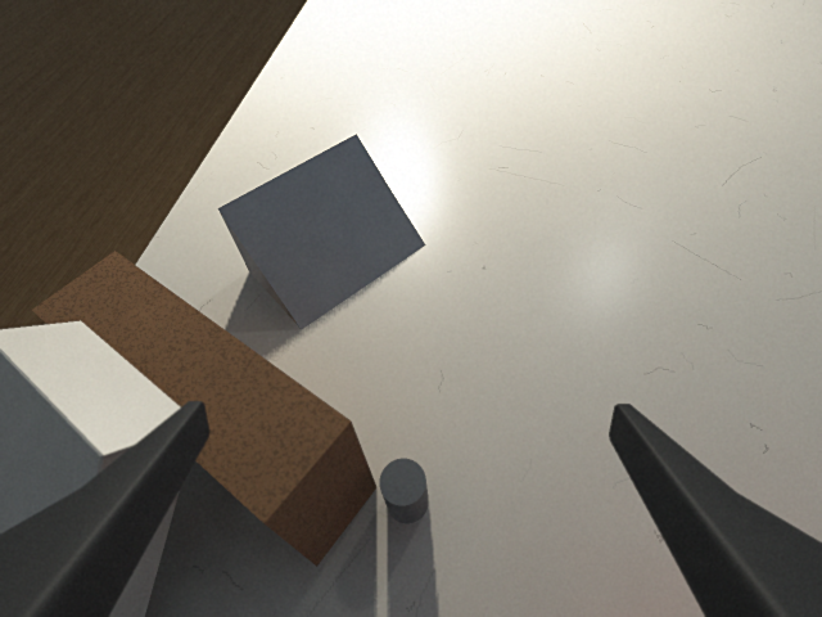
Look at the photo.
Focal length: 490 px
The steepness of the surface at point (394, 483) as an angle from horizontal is 0°.
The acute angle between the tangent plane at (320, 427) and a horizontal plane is 0°.
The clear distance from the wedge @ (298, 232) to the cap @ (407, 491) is 97 mm.
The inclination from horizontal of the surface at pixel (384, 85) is 0°.
